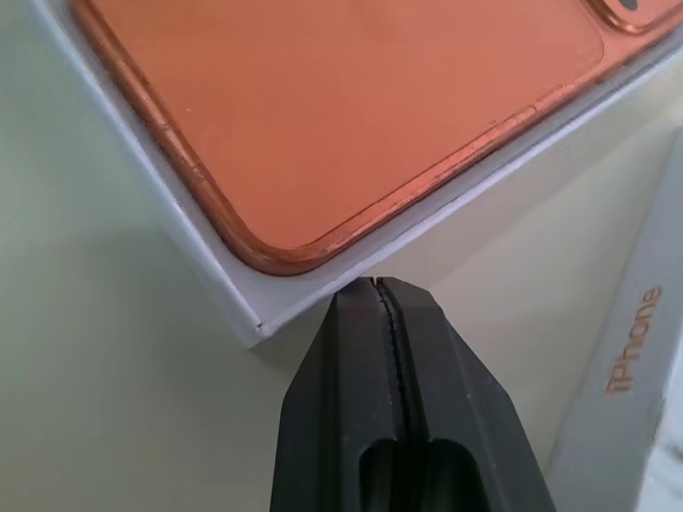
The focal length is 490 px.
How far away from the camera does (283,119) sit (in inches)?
3.68

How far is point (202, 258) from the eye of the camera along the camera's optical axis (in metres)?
0.08

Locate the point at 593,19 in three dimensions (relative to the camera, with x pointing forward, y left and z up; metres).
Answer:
(0.132, -0.068, 0.064)

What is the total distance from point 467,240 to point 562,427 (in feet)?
0.17

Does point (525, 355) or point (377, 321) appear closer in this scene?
point (377, 321)

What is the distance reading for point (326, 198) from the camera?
0.09 m

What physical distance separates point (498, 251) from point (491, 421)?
0.07 metres

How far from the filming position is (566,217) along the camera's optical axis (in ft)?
0.45

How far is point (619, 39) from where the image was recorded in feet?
0.43

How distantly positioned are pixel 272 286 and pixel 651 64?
0.13 m

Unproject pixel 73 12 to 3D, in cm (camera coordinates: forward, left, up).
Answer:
(8.9, 5.0, 4.6)

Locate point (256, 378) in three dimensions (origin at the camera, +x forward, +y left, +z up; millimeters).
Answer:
(100, 18, -25)

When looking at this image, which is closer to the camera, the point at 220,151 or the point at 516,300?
the point at 220,151

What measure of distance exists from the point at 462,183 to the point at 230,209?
0.05 metres

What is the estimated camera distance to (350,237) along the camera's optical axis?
0.09 metres

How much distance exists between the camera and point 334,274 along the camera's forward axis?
89mm

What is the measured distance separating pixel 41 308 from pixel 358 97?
7.7cm

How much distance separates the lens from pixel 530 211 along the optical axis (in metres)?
0.14

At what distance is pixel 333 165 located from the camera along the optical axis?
93 millimetres

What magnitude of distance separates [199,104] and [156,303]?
42 millimetres
